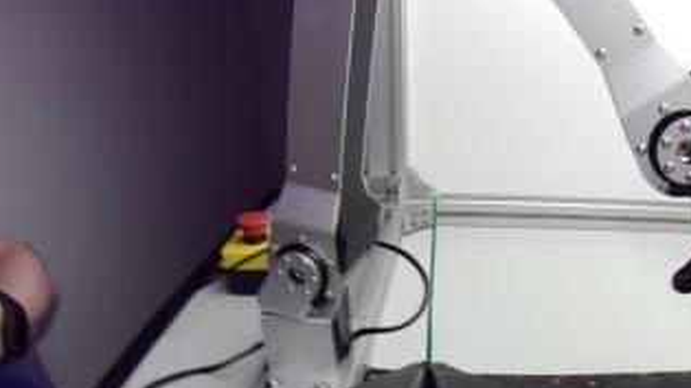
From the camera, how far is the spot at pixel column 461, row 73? 688 mm
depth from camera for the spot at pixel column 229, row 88 2080 mm
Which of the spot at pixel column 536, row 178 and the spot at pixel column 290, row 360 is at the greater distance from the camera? the spot at pixel column 536, row 178
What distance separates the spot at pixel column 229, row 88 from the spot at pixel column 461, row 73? 1569 mm
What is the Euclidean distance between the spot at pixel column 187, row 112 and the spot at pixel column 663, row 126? 1819 mm
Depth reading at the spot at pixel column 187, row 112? 1839 mm
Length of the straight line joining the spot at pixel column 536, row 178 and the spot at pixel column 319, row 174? 511 mm
